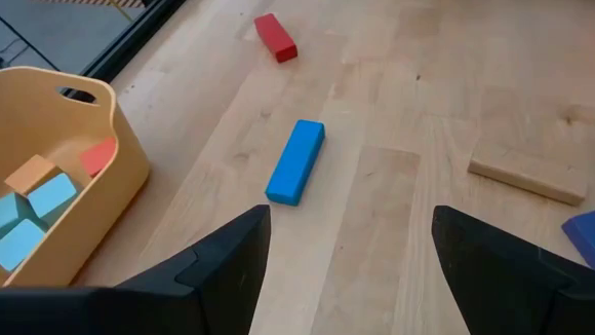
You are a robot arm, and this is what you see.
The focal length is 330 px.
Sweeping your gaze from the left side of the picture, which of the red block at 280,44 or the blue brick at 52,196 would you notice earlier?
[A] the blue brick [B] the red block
A
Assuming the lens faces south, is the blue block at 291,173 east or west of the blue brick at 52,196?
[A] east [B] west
B
